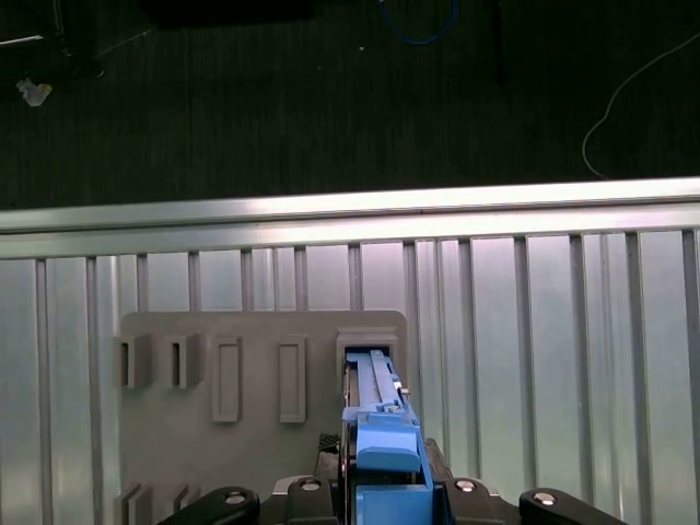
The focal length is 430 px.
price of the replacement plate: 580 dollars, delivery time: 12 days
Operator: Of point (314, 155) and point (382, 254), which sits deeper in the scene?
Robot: Point (314, 155).
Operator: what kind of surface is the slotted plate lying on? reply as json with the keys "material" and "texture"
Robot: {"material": "metal", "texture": "grooved"}
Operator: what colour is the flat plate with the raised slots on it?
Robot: plain grey
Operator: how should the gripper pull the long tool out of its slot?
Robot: keep a firm grip on its body and draw it straight out along the slot so it doesn't catch on the sides.
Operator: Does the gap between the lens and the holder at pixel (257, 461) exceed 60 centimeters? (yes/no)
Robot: No.
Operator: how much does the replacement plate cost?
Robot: the replacement plate costs 580 dollars.
